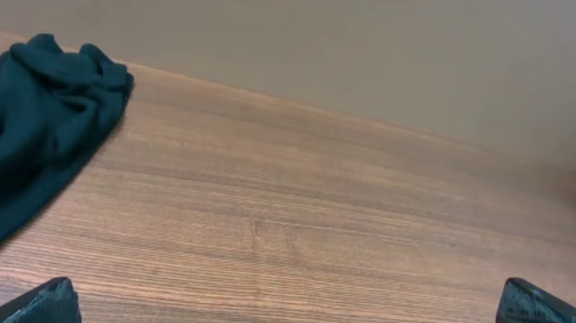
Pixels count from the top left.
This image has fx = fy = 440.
### distance from camera to the spot at pixel (469, 222)? Answer in a sentence.
The scene depth at the spot at pixel (469, 222) is 51.1 centimeters.

### I want to know how far the spot at pixel (310, 236) is from the spot at pixel (469, 222). Answer in a sentence.
The real-world distance between the spot at pixel (310, 236) and the spot at pixel (469, 222) is approximately 22.4 centimeters.

### What is the depth separation between the spot at pixel (42, 131) and the spot at pixel (310, 236), the farther of the two? Answer in a sentence.
Seen from the camera, the spot at pixel (310, 236) lies further off than the spot at pixel (42, 131) by about 5.9 centimeters.

### Give the depth of the spot at pixel (249, 303) relative to the camera. Answer in a sentence.
The distance between the lens and the spot at pixel (249, 303) is 31.6 centimeters.

### Depth reading at the spot at pixel (422, 235)? Answer in a sentence.
Along the camera's viewing axis, the spot at pixel (422, 235) is 45.8 centimeters out.

